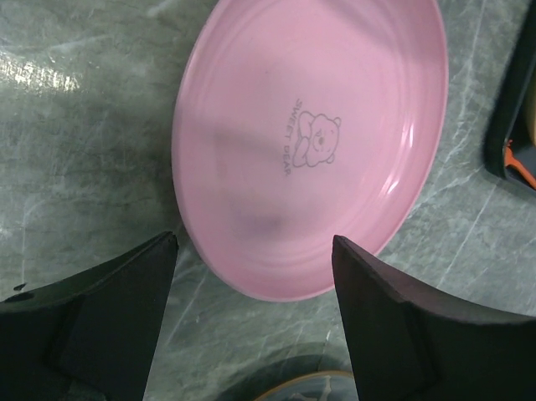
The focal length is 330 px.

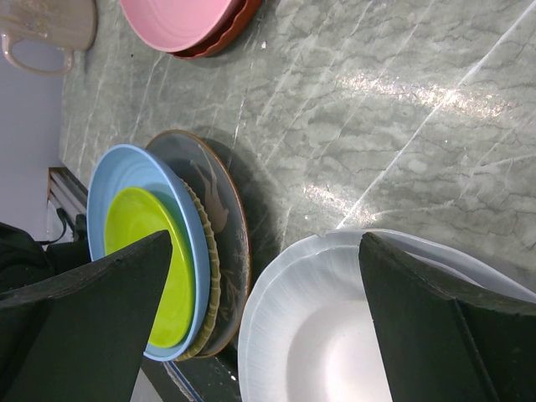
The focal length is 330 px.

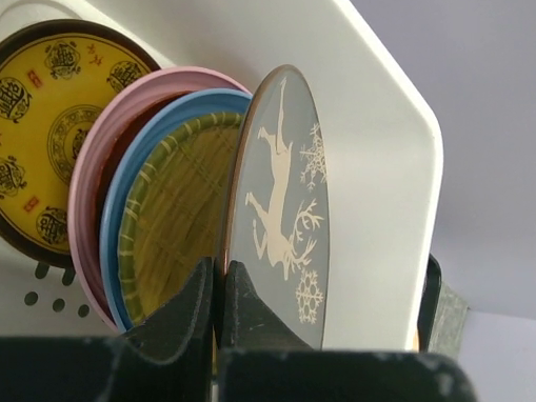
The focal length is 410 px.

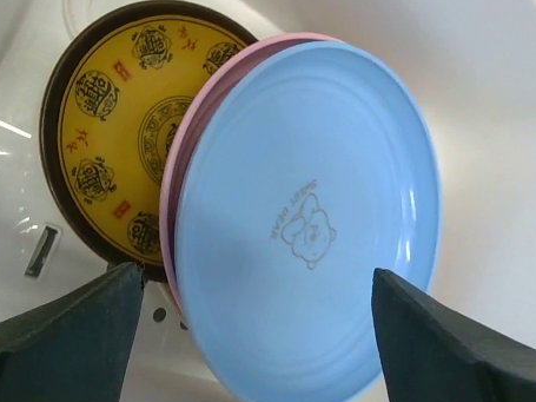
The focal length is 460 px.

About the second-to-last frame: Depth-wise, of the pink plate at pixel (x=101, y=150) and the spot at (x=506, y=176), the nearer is the pink plate at pixel (x=101, y=150).
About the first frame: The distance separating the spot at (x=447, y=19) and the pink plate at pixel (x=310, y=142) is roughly 18 cm.
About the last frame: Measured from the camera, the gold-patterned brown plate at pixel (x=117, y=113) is 25 cm away.
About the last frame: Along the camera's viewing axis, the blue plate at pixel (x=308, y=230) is 25 cm out.
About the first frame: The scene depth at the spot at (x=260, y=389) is 25 cm.
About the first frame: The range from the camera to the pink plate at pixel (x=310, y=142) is 20 cm.
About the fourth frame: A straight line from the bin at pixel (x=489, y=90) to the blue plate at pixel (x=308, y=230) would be 16 cm long.
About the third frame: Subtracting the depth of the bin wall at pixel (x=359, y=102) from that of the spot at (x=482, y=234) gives 25 cm.
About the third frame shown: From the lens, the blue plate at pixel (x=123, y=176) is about 21 cm away.
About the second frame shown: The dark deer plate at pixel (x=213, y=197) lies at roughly 29 cm from the camera.
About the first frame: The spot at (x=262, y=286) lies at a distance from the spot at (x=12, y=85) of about 15 cm.
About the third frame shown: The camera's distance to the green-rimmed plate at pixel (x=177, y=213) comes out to 25 cm.
